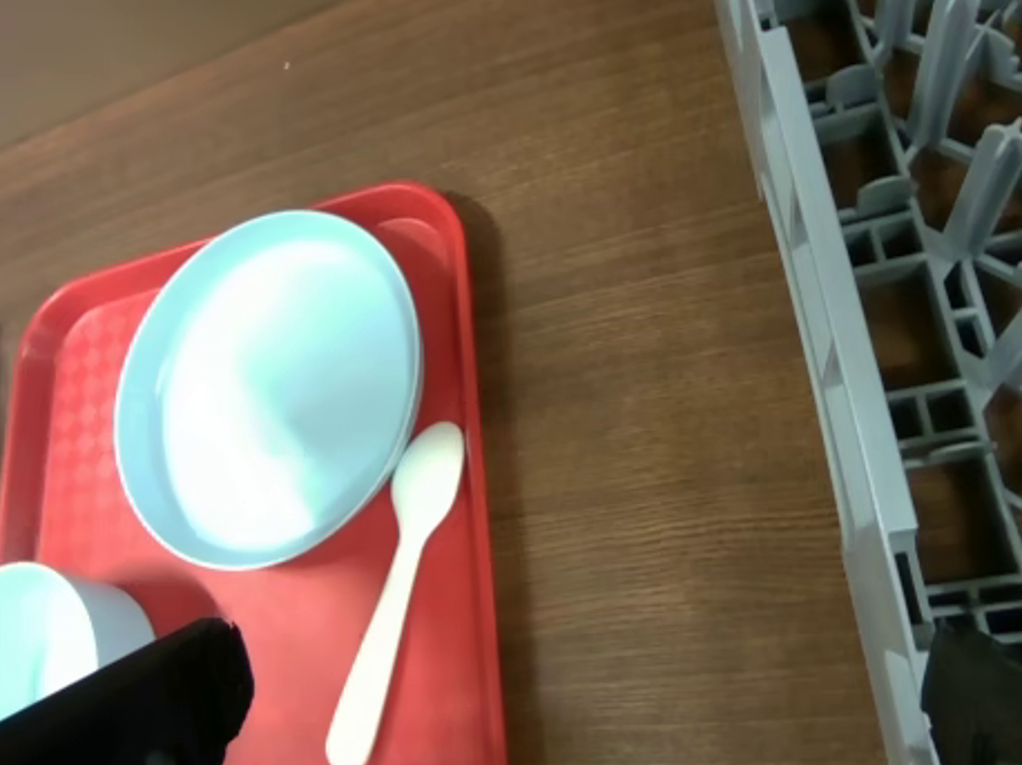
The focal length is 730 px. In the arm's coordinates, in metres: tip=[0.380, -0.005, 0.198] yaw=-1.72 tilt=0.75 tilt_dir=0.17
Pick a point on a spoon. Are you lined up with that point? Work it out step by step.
Spoon: at (434, 460)
Where the gripper would land if it went straight down: (728, 613)
Gap right in the picture: about -0.128 m
Gap up in the picture: about 0.066 m
Picture right, in the arm's axes = (cos(yaw), sin(yaw)) = (cos(-1.72), sin(-1.72)) = (-0.149, -0.989)
Picture up, in the arm's axes = (-sin(yaw), cos(yaw)) = (0.989, -0.149)
Move = gap right * picture right + gap up * picture up = -0.128 * (-0.149, -0.989) + 0.066 * (0.989, -0.149) = (0.084, 0.117) m
New position = tip + move = (0.380, -0.005) + (0.084, 0.117) = (0.464, 0.112) m
Distance to move = sqrt(0.084^2 + 0.117^2) = 0.144 m
Lined up (within 0.02 m)? 0.144 >= 0.02, so no
